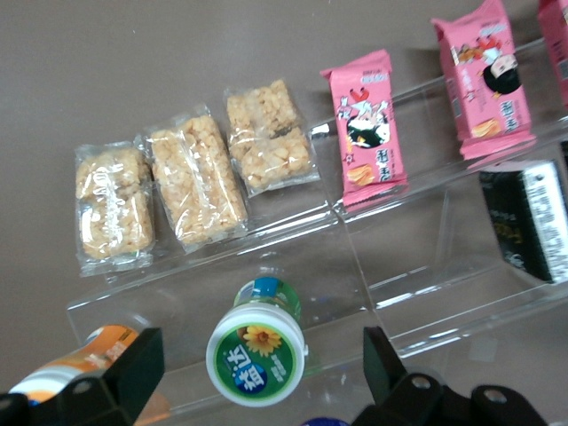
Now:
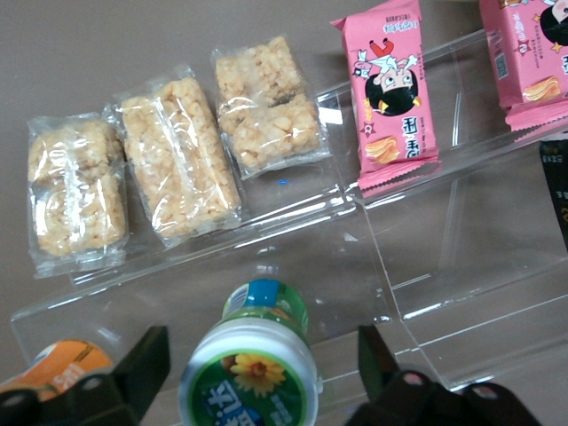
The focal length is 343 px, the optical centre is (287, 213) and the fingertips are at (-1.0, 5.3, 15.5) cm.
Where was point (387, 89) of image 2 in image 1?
[364, 127]
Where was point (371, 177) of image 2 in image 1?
[352, 195]
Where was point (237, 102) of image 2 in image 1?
[244, 134]
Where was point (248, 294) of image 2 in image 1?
[253, 288]
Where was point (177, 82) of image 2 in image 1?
[196, 119]
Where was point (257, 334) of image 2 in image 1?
[261, 313]
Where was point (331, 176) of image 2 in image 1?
[321, 194]
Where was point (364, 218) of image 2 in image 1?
[344, 230]
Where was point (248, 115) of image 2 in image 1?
[253, 146]
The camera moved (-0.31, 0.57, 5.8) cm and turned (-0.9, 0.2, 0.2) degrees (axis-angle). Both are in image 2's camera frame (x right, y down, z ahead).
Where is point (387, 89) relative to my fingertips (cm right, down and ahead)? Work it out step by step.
In image 1: (364, 127)
Lens distortion: small
Without the rotation = (364, 127) rotated by (0.9, -0.2, -0.2) degrees = (363, 121)
Shift in y = 121 - 89 = 32 px
Pixels from centre = 121 - 213 = -92 px
Depth = (focal length · move down - pixels from centre · move ahead) / shift = (343 · 0.57 - (-92) · 5.8) / 32 = (195.51 - (-533.6)) / 32 = 729.11 / 32 = 22.8 cm
Right of the camera = (x - centre x) · depth / focal length = (387 - 287) · 22.8 / 343 = 6.6 cm
Down from the camera = (y - centre y) · depth / focal length = (89 - 213) · 22.8 / 343 = -8.2 cm
Offset = (right, down, depth) - fingertips = (6.6, -8.2, 22.8) - (-1.0, 5.3, 15.5) = (7.6, -13.5, 7.3) cm
If I closed now, would that point be between the fingertips? no
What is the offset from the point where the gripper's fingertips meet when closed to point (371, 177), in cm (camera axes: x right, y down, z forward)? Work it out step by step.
In image 1: (352, 195)
Lens distortion: small
Without the rotation = (352, 195) rotated by (0.9, -0.2, -0.2) degrees = (351, 189)
Shift in x = 351 - 371 = -20 px
Pixels from centre = 351 - 287 = 64 px
Depth = (focal length · move right - pixels from centre · move ahead) / shift = (343 · (-0.31) - 64 · 5.8) / (-20) = (-106.33 - 371.2) / (-20) = -477.53 / (-20) = 23.9 cm
Right of the camera = (x - centre x) · depth / focal length = (371 - 287) · 23.9 / 343 = 5.9 cm
Down from the camera = (y - centre y) · depth / focal length = (177 - 213) · 23.9 / 343 = -2.5 cm
Offset = (right, down, depth) - fingertips = (5.9, -2.5, 23.9) - (-1.0, 5.3, 15.5) = (6.9, -7.8, 8.4) cm
If I closed now, would that point be between the fingertips? no
